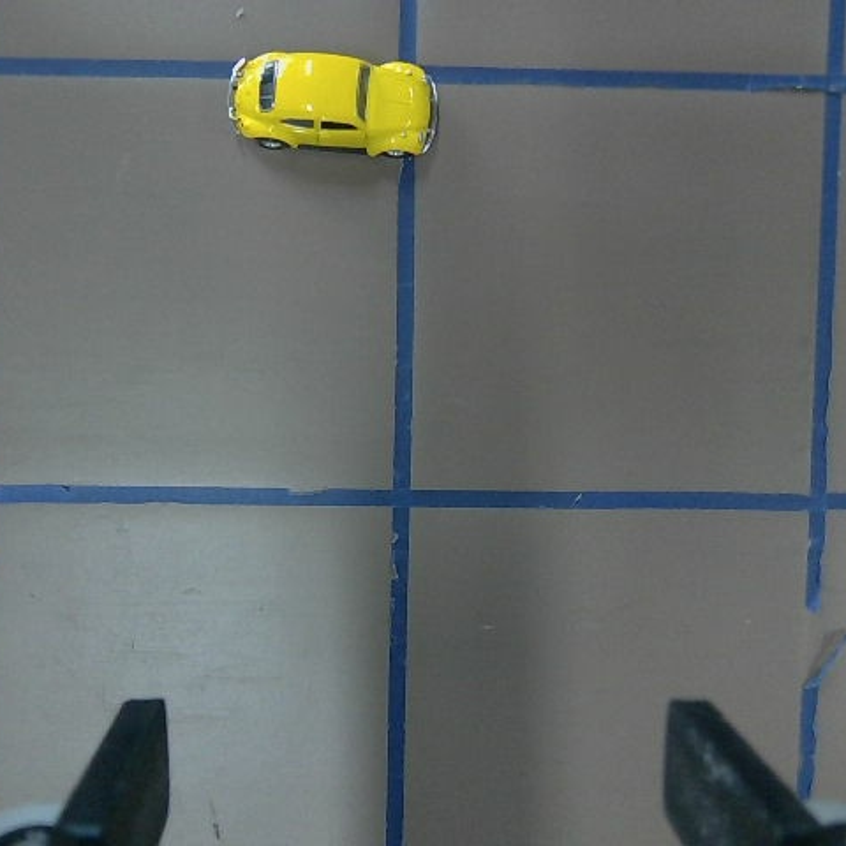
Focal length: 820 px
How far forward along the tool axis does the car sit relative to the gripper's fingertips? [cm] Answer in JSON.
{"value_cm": 28.2}
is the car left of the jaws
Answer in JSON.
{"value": true}
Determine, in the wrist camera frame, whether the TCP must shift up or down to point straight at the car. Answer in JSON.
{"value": "up"}
